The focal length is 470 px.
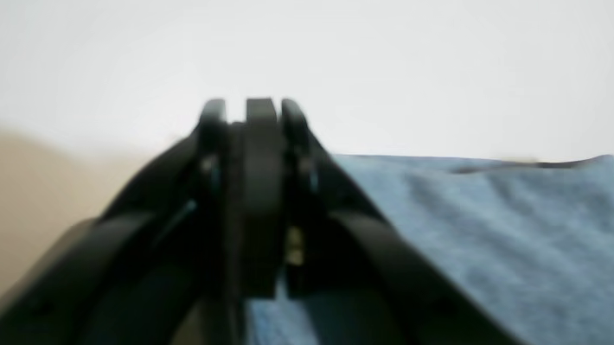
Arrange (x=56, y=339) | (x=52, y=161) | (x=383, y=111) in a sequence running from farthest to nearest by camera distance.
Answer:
(x=383, y=111)
(x=52, y=161)
(x=56, y=339)

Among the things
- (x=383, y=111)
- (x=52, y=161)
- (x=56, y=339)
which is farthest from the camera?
(x=383, y=111)

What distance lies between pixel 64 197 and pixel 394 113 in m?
0.157

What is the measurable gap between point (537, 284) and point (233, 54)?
0.622 feet

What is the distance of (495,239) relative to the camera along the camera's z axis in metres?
0.249

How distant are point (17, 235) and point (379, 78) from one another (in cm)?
17.5

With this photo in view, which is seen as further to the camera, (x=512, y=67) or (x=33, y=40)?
(x=512, y=67)

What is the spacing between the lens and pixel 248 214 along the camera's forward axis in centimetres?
9.4

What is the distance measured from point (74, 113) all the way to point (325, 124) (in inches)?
4.29

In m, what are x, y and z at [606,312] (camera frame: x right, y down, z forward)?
(0.156, 0.073, 0.271)

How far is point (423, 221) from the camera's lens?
0.764 feet

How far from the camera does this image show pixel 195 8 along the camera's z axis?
0.658 feet

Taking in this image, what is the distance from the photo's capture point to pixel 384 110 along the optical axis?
0.237 metres

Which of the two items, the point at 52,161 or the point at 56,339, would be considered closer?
the point at 56,339

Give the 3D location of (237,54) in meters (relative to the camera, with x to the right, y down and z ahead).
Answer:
(-0.032, -0.053, 0.206)

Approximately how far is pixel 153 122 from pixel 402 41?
0.139 meters

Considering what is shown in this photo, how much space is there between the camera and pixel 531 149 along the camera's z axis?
0.275 meters

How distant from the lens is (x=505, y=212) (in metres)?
0.256

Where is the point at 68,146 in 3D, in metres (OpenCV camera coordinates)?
(-0.089, -0.010, 0.165)

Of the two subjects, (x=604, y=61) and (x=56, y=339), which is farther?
(x=604, y=61)

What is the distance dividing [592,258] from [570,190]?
0.122 feet

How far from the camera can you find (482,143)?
10.27 inches

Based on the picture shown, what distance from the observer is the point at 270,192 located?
0.096 metres
